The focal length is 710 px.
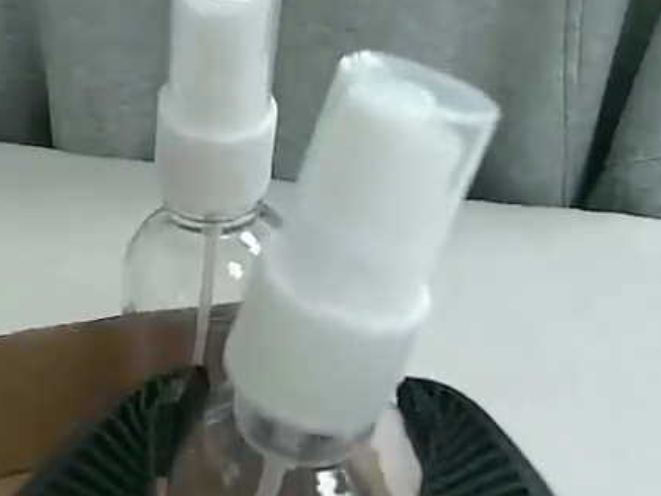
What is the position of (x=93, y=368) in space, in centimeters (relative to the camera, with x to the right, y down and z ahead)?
(-6.8, 3.4, 20.0)

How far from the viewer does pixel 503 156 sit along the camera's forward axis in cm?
33.7

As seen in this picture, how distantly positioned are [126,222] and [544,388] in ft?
0.626

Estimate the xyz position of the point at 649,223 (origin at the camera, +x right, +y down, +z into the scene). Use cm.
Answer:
(15.0, -1.1, 34.1)

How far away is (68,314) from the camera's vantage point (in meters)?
0.267

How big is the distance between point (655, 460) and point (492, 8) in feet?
0.605

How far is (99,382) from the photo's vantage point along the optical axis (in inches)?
7.99

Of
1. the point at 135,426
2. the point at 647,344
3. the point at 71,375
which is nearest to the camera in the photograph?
the point at 135,426

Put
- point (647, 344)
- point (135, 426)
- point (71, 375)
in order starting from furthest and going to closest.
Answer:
point (647, 344) > point (71, 375) > point (135, 426)

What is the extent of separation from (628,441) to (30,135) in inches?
13.07

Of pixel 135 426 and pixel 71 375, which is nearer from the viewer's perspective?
pixel 135 426

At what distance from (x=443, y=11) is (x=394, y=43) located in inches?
0.94

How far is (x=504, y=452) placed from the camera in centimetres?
9.9

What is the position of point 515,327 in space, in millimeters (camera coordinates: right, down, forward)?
(72, 31, 277)

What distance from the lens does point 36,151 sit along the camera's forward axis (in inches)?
14.32

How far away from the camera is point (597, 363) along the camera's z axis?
26.3 cm

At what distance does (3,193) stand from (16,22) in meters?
0.092

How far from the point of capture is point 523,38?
304 millimetres

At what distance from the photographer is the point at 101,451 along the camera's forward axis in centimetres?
9.9

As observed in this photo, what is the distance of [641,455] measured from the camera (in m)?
0.230

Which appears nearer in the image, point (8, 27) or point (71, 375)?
point (71, 375)

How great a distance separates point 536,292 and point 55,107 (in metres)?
0.255

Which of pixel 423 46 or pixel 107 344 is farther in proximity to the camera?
pixel 423 46
